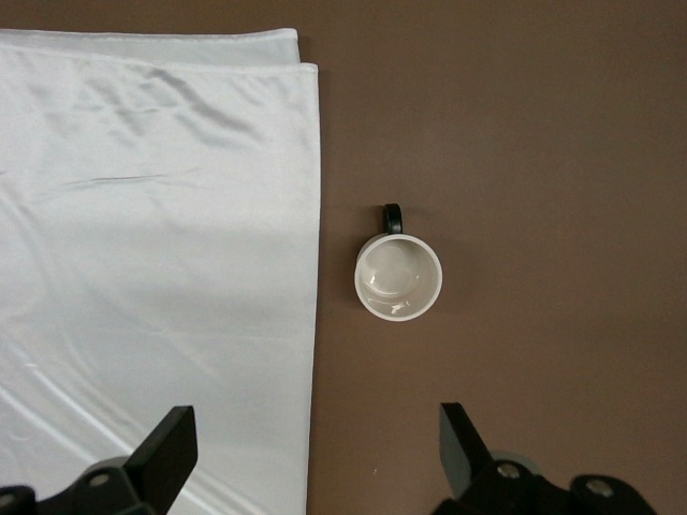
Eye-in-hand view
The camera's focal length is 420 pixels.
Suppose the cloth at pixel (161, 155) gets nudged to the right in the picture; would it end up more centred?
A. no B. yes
B
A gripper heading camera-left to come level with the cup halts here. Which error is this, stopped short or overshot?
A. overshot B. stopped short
A
